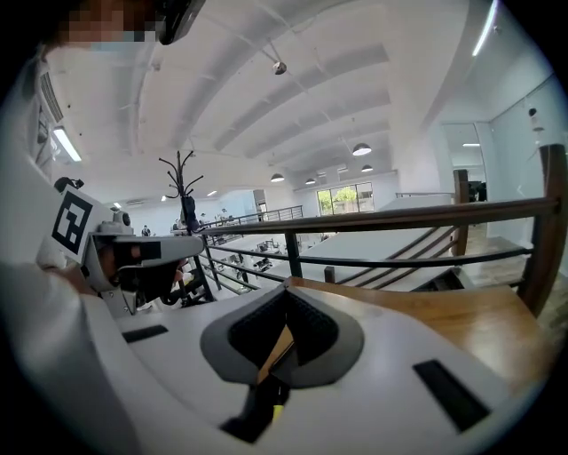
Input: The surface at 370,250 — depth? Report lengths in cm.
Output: 193.6 centimetres.
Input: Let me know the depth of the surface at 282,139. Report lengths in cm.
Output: 452.9 centimetres.
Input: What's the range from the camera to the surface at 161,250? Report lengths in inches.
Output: 4.4 inches.
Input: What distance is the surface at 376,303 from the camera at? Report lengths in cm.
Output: 38.2 centimetres.
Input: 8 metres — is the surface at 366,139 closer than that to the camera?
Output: Yes.
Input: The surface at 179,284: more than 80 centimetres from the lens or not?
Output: Yes.
